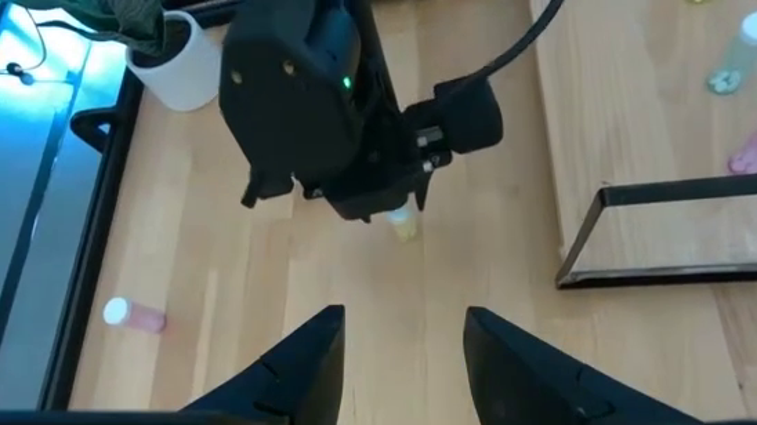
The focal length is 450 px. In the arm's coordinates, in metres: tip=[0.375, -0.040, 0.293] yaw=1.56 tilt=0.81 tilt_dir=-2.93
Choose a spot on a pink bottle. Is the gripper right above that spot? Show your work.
Pink bottle: at (130, 315)
Spot straight below the gripper: (460, 423)
Error right in the image ≈ -0.302 m
Error up in the image ≈ 0.098 m
Image right, in the arm's axes = (cos(yaw), sin(yaw)) = (cos(1.56), sin(1.56)) = (0.011, 1.000)
Image up, in the arm's axes = (-sin(yaw), cos(yaw)) = (-1.000, 0.011)
Move = error right * image right + error up * image up = -0.302 * (0.011, 1.000) + 0.098 * (-1.000, 0.011) = (-0.101, -0.301) m
Goal = tip + move = (0.375, -0.040) + (-0.101, -0.301) = (0.274, -0.341) m
Length of the move = sqrt((-0.101)^2 + (-0.301)^2) = 0.317 m
Lined up (within 0.02 m)? 0.317 >= 0.02, so no
